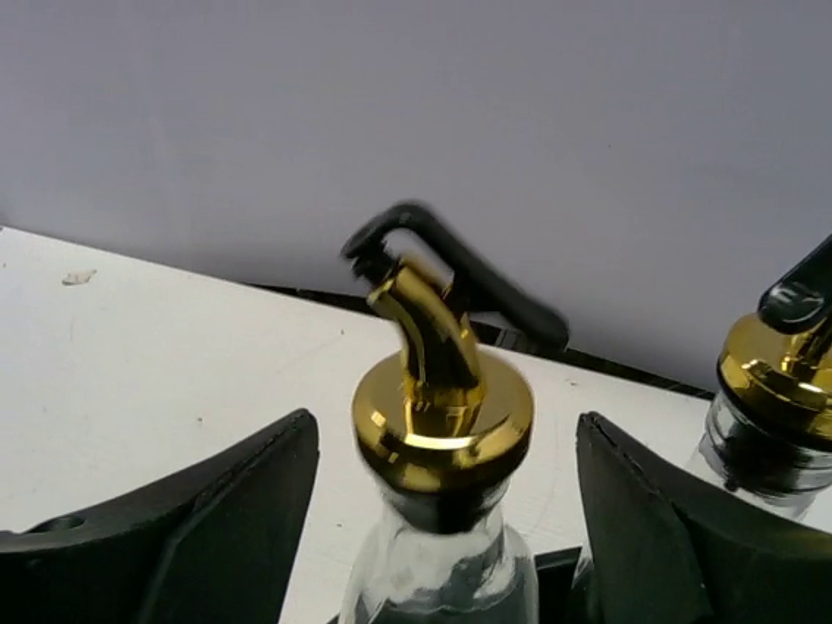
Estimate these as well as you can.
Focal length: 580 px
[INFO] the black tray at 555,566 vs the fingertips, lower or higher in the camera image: Lower.
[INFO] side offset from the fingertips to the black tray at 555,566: 0.049 metres right.
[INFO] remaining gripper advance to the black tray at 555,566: 0.021 metres.
